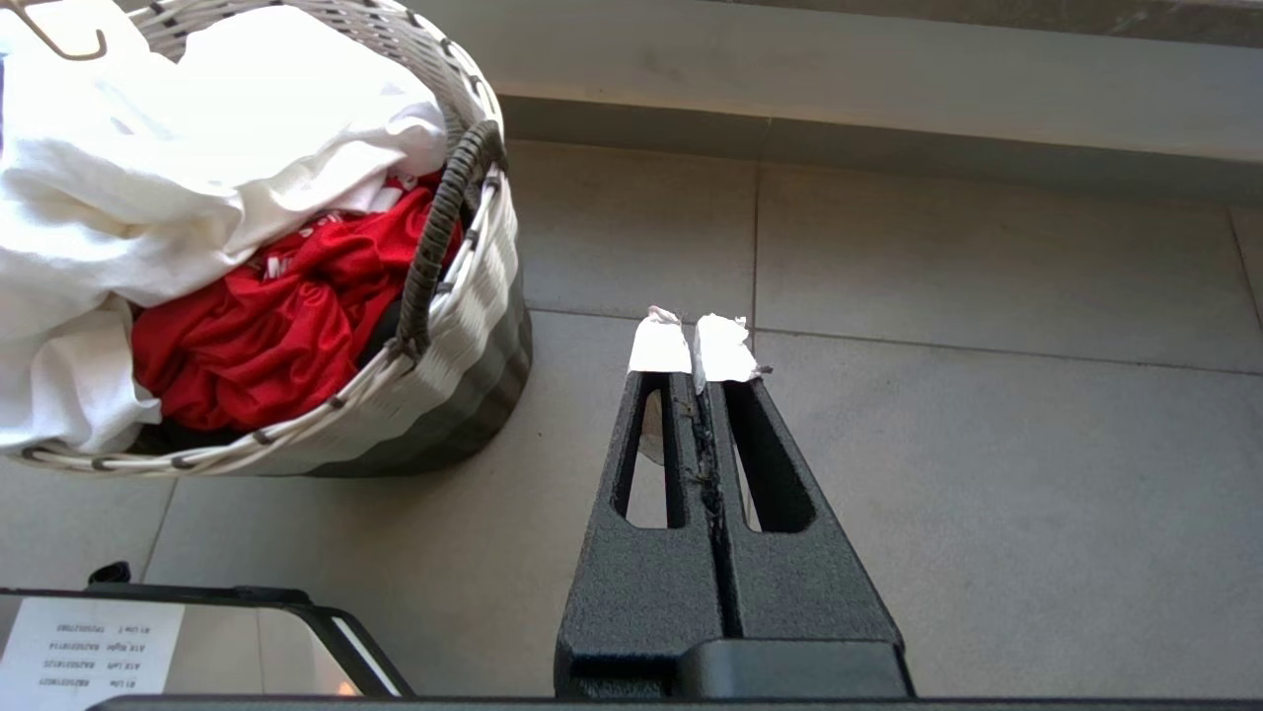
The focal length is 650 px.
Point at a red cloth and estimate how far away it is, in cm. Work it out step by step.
Pixel: (248, 349)
Edges: (271, 245), (345, 383)
Span in the image = sqrt((345 - 271)^2 + (383 - 245)^2) = 157 px
True span ≈ 8.9 cm
Depth = focal length * true span / span in the image = 650 * 8.9 / 157 = 36.8 cm
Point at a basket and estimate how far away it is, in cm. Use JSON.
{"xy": [414, 416], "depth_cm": 44.2}
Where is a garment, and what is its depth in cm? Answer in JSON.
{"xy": [173, 161], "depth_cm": 31.7}
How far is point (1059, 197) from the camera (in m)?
0.787
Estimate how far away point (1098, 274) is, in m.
0.755
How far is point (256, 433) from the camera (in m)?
0.337
